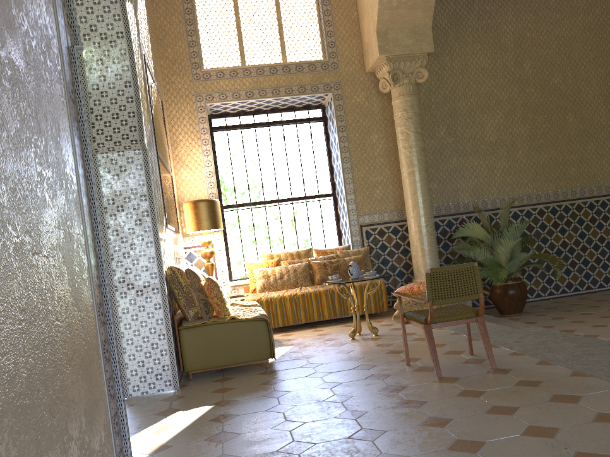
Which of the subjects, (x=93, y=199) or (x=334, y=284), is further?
(x=334, y=284)

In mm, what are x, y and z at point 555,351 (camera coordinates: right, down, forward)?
(2978, 1468, 6568)

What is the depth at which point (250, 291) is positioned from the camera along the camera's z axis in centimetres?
1170

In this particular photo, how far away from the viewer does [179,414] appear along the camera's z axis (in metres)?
5.92

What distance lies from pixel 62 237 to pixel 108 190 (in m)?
4.34

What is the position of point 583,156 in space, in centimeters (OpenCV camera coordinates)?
(669, -172, 1352)

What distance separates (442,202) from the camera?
42.5 ft

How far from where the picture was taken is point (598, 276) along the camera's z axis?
13.4 m

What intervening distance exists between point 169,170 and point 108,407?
7538 millimetres

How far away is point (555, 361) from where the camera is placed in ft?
20.1

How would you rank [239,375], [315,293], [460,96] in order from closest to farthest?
[239,375]
[315,293]
[460,96]

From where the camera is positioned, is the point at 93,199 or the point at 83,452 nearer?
the point at 83,452

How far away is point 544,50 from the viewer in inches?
532

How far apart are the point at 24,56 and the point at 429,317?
474cm

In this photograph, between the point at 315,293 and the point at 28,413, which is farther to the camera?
the point at 315,293

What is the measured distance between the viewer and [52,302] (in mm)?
2601

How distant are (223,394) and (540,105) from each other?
1068 centimetres

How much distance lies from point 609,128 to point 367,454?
1246 cm

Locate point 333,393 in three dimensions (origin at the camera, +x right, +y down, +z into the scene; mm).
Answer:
(312, 1790, 5980)

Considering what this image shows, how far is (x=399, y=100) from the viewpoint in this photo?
12043mm

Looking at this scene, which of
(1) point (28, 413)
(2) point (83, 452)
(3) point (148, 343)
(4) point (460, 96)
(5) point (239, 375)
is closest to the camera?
(1) point (28, 413)

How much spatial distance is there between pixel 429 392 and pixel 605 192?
10.3m

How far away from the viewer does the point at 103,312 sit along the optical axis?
358 centimetres
